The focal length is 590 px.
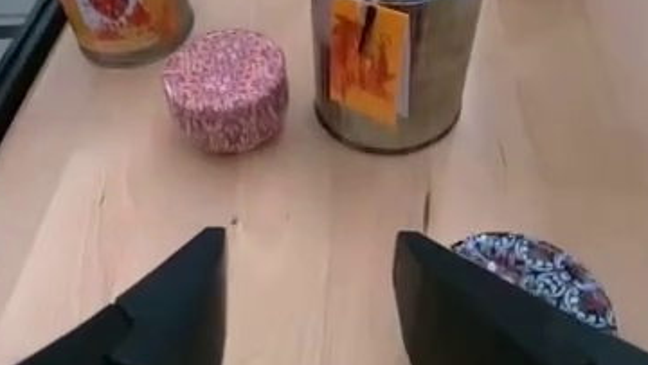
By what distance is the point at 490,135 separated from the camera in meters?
0.300

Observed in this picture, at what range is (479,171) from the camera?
0.286m

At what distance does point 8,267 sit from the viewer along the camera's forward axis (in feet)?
0.855

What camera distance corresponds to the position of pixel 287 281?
0.829ft

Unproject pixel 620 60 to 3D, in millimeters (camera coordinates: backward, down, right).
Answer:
(-329, -66, 158)

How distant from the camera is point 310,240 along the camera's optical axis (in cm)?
26.5

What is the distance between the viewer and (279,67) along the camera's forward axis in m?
0.280

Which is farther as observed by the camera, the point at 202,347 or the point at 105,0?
the point at 105,0

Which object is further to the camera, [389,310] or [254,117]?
[254,117]

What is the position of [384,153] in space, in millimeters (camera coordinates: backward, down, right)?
(-295, -14, 29)

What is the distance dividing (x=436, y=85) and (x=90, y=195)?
0.175 m

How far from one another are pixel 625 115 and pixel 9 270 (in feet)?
1.006

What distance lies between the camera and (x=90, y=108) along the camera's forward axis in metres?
0.323

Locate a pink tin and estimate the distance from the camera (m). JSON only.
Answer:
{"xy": [225, 92], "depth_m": 0.271}

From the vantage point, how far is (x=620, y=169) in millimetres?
284

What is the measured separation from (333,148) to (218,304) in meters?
0.211

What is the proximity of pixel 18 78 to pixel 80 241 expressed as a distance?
0.139 m

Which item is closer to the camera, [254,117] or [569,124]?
[254,117]
